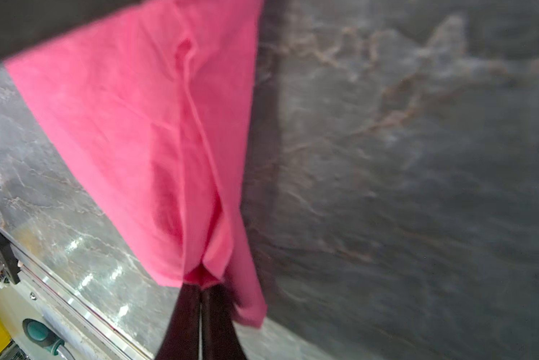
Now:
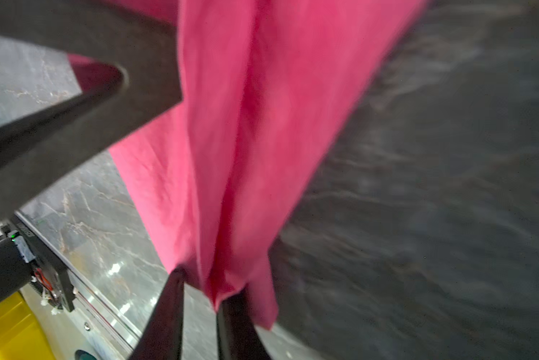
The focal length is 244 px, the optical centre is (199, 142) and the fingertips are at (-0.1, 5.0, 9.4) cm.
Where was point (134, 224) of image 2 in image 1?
[64, 198]
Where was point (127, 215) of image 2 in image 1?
[58, 190]
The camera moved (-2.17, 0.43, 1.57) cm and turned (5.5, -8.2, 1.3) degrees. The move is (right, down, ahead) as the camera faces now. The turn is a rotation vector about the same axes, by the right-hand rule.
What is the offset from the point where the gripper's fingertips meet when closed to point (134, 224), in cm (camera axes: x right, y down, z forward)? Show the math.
Same point in image 1: (64, 198)
Lens distortion: small
Without the rotation = (64, 198) rotated by (-5.5, 8.2, -1.3) degrees = (105, 221)
Parallax in x = 105 - 134 = -29 px
Pixels from centre = 105 - 199 = -94 px
Depth = (focal length * move right - pixels from centre * move ahead) / parallax = (244 * (-2.17) - (-94) * 1.57) / (-29) = (-529.48 - (-147.58)) / (-29) = -381.9 / (-29) = 13.2 cm
Right of the camera ~ -3.5 cm
Down from the camera ~ 4.1 cm
Offset = (right, down, depth) - fingertips = (-3.5, 4.1, 13.2) - (-0.1, 5.0, 9.4) = (-3.4, -0.9, 3.8) cm
Between the fingers? no
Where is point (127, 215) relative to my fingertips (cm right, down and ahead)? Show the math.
Same point in image 1: (58, 190)
Lens distortion: small
Without the rotation = (58, 190) rotated by (-5.5, 8.2, -1.3) degrees = (100, 213)
Parallax in x = 100 - 127 = -27 px
Pixels from centre = 100 - 199 = -99 px
Depth = (focal length * move right - pixels from centre * move ahead) / parallax = (244 * (-2.17) - (-99) * 1.57) / (-27) = (-529.48 - (-155.43)) / (-27) = -374.05 / (-27) = 13.9 cm
Right of the camera ~ -4.1 cm
Down from the camera ~ 3.9 cm
Offset = (right, down, depth) - fingertips = (-4.1, 3.9, 13.9) - (-0.1, 5.0, 9.4) = (-4.0, -1.1, 4.5) cm
Between the fingers? no
